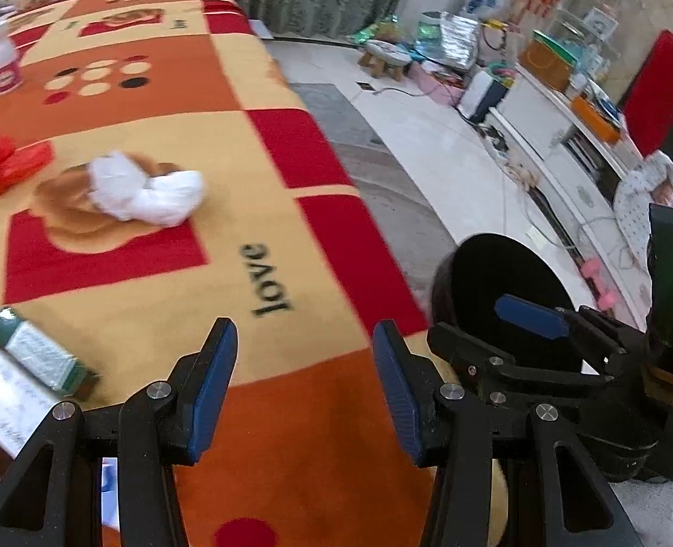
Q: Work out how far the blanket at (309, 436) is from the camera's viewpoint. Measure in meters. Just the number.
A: 0.176
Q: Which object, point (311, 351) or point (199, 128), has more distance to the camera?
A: point (199, 128)
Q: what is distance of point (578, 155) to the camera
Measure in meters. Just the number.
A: 1.208
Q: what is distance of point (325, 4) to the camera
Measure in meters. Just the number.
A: 1.617
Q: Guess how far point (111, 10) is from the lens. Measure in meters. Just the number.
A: 0.423
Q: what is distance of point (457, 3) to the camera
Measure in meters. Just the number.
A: 1.553
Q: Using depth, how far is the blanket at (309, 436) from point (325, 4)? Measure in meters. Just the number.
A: 2.288
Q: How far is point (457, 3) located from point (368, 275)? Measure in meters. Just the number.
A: 2.312
